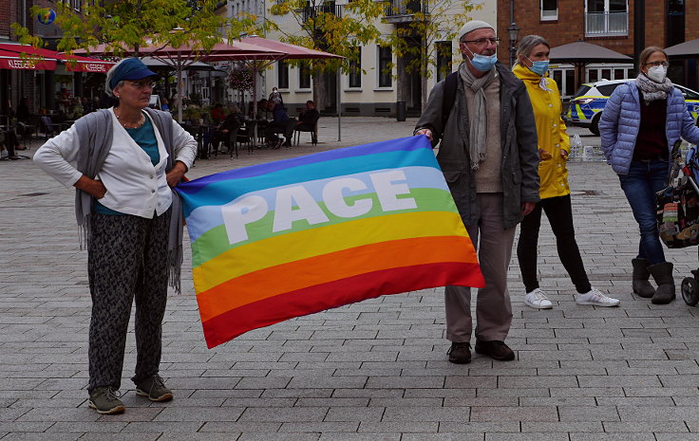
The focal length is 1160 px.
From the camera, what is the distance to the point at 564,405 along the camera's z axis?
5387 millimetres

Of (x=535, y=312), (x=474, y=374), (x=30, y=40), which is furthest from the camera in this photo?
(x=30, y=40)

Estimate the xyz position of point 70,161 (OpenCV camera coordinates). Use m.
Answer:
(-1.33, -0.28, 5.53)

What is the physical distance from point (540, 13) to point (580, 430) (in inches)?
2076

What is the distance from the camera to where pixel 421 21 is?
51594mm

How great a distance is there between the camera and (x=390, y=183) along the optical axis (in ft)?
19.7

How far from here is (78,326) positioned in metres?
7.79

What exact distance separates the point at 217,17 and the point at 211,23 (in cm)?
44

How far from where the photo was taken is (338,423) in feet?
17.1

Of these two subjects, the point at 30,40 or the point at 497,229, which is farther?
the point at 30,40

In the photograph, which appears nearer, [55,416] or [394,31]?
[55,416]

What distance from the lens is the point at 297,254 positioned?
5789mm

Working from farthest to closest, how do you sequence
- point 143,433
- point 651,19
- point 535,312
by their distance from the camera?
point 651,19
point 535,312
point 143,433

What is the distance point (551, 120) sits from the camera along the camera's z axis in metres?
7.78

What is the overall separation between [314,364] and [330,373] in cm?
25

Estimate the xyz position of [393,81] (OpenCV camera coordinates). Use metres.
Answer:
(2.38, -7.52, 62.31)

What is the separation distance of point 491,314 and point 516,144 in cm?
96

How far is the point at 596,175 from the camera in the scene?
2058 centimetres

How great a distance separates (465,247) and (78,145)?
2.01 metres

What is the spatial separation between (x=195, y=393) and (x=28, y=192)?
1410 centimetres

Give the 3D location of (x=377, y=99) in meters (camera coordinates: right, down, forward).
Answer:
(1.53, -6.66, 63.34)

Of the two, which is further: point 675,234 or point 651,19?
point 651,19

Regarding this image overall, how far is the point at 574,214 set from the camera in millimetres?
14195
